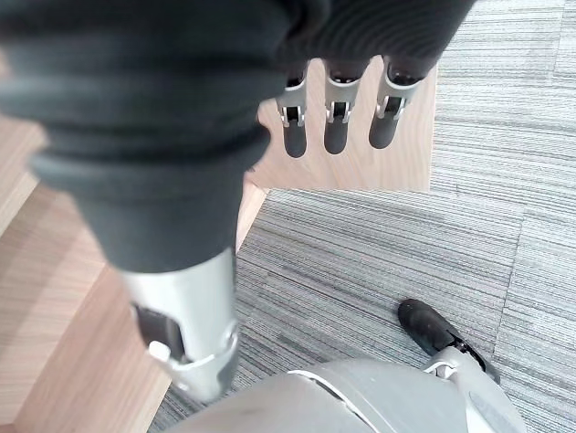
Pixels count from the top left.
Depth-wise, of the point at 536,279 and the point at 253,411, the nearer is the point at 253,411.
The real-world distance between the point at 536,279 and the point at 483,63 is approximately 23 in.
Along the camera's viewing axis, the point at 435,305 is 22 in out.
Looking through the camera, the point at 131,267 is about 3 in away.
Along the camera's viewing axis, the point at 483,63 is 32 in out.
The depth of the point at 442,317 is 21 in.
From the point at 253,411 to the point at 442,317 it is 21 in.
